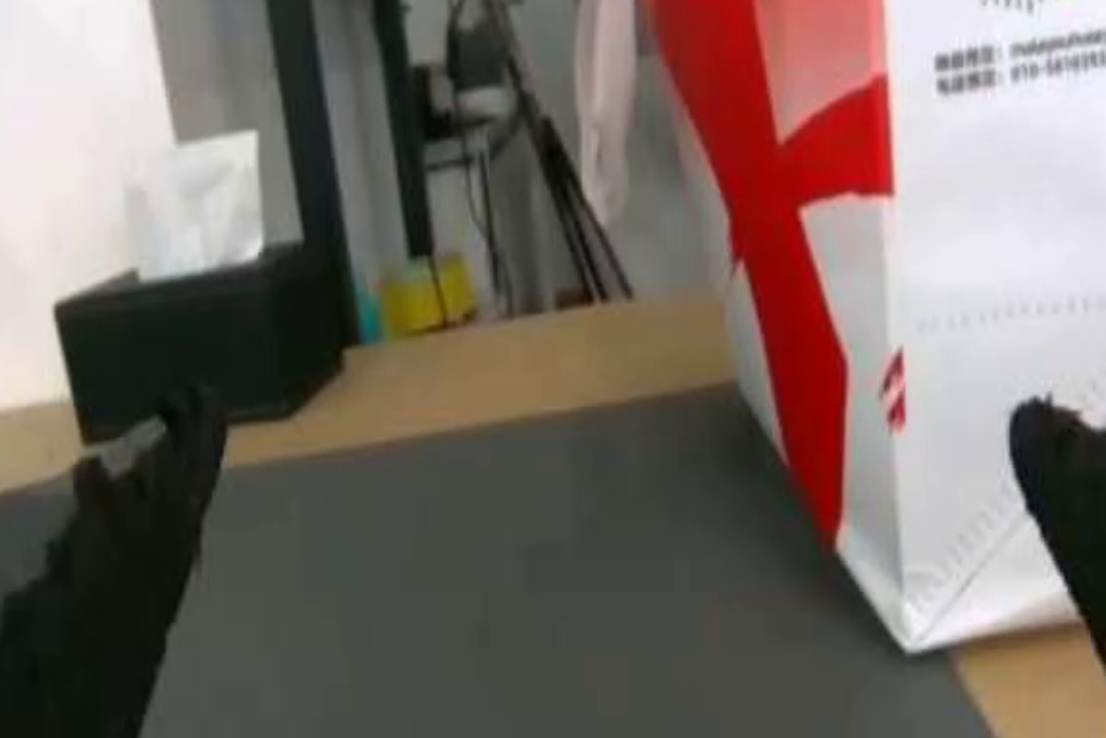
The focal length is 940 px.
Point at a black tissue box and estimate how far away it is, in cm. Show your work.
Position in the image: (249, 332)
Opposite edges: (67, 371), (342, 318)
Apparent span = sqrt((342 - 67)^2 + (371 - 318)^2) = 280 px
True span: about 23.2 cm
Depth = focal length * true span / apparent span = 940 * 23.2 / 280 = 77.9 cm
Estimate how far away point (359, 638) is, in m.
0.453
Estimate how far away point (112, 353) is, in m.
0.778
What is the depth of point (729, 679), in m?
0.378
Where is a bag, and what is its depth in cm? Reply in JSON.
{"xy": [1058, 29], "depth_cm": 31.4}
